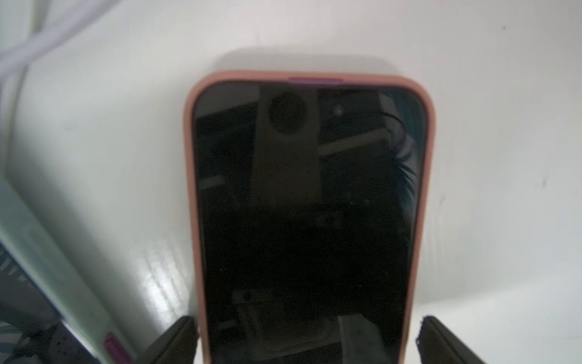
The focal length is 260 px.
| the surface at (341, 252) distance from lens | 0.086 metres |
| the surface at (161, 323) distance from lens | 0.098 metres |
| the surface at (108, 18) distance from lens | 0.073 metres |
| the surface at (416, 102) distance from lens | 0.075 metres |
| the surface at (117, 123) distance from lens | 0.079 metres |
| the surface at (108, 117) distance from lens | 0.079 metres |
